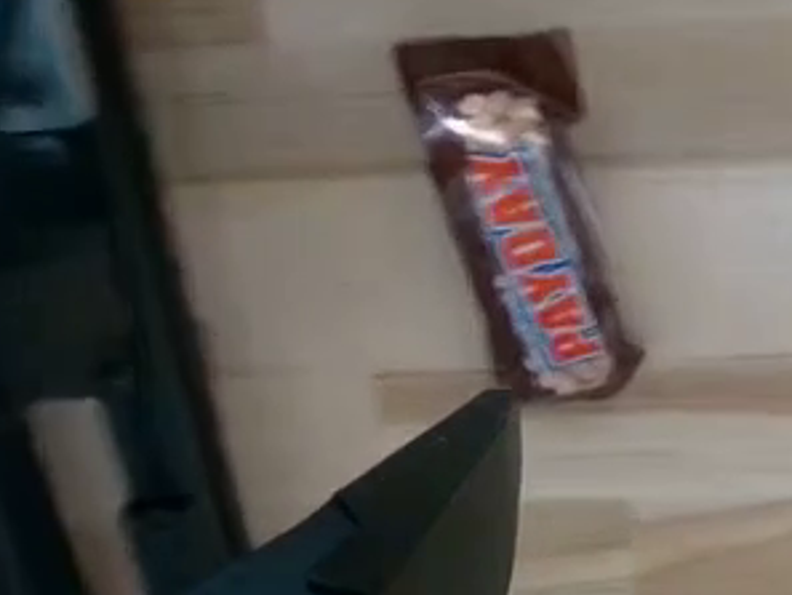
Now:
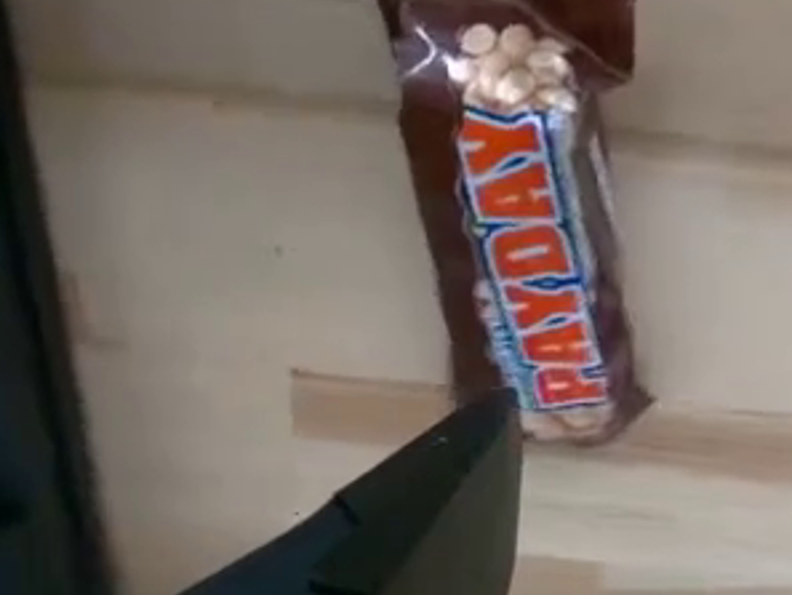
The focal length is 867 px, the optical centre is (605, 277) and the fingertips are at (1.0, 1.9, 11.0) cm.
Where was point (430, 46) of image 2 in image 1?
[438, 115]
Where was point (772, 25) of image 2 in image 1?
[687, 65]
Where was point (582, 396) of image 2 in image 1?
[585, 352]
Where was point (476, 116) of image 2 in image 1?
[477, 157]
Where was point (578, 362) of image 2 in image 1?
[577, 326]
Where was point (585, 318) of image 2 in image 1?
[578, 291]
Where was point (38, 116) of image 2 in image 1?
[175, 207]
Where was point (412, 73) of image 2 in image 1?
[428, 134]
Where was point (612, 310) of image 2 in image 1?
[598, 285]
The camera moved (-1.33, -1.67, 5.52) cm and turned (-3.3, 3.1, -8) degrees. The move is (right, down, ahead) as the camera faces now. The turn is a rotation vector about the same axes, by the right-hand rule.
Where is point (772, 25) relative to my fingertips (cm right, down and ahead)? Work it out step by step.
Match in image 1: (687, 65)
Lens distortion: small
Corrected for the turn = (687, 65) rotated by (3.3, -3.1, 8) degrees = (673, 23)
Disparity in x = 673 - 772 = -99 px
Pixels from centre = 673 - 605 = 68 px
Depth = (focal length * move right - pixels from centre * move ahead) / disparity = (867 * (-1.33) - 68 * 5.52) / (-99) = (-1153.11 - 375.36) / (-99) = -1528.47 / (-99) = 15.4 cm
Right of the camera = (x - centre x) * depth / focal length = (772 - 605) * 15.4 / 867 = 3.0 cm
Down from the camera = (y - centre y) * depth / focal length = (25 - 277) * 15.4 / 867 = -4.5 cm
Offset = (right, down, depth) - fingertips = (3.0, -4.5, 15.4) - (1.0, 1.9, 11.0) = (2.0, -6.4, 4.4) cm
Would closing now pinch that exact spot? no
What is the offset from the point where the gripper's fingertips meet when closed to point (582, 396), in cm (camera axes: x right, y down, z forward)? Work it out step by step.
Match in image 1: (585, 352)
Lens distortion: small
Corrected for the turn = (585, 352) rotated by (3.3, -3.1, 8) degrees = (531, 295)
Disparity in y = 295 - 396 = -101 px
Pixels from centre = 295 - 277 = 18 px
Depth = (focal length * move down - pixels from centre * move ahead) / disparity = (867 * (-1.67) - 18 * 5.52) / (-101) = (-1447.89 - 99.36) / (-101) = -1547.25 / (-101) = 15.3 cm
Right of the camera = (x - centre x) * depth / focal length = (582 - 605) * 15.3 / 867 = -0.4 cm
Down from the camera = (y - centre y) * depth / focal length = (396 - 277) * 15.3 / 867 = 2.1 cm
Offset = (right, down, depth) - fingertips = (-0.4, 2.1, 15.3) - (1.0, 1.9, 11.0) = (-1.4, 0.2, 4.3) cm
Would closing now pinch that exact spot? no
